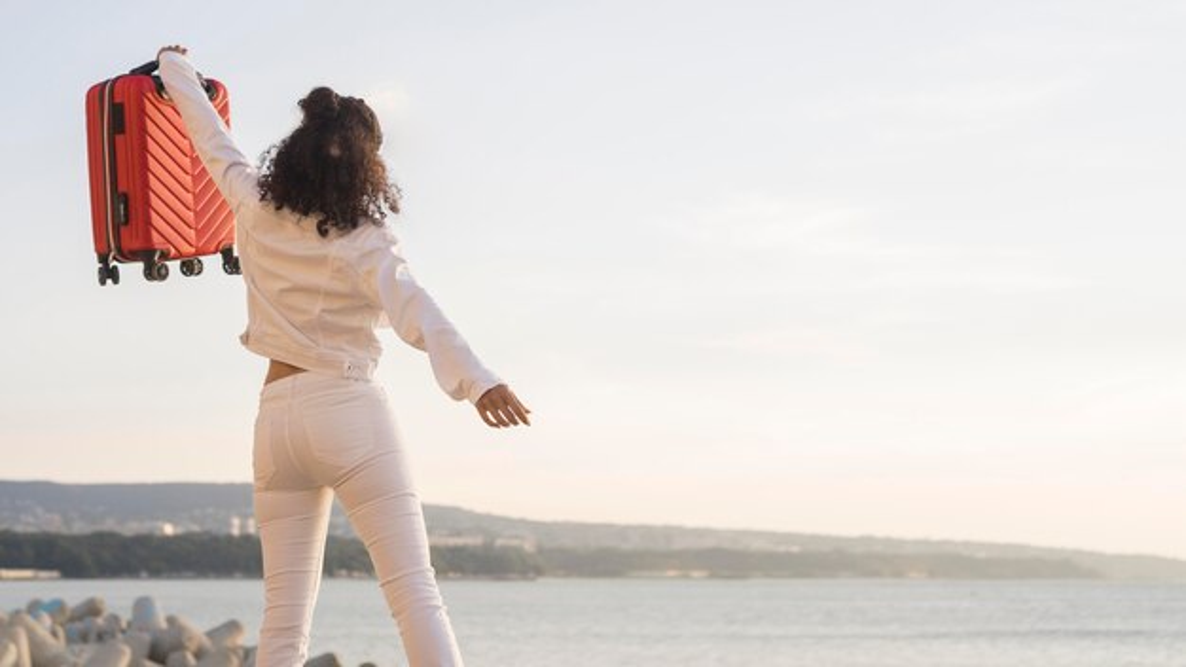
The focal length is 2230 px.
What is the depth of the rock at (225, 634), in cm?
1906.2
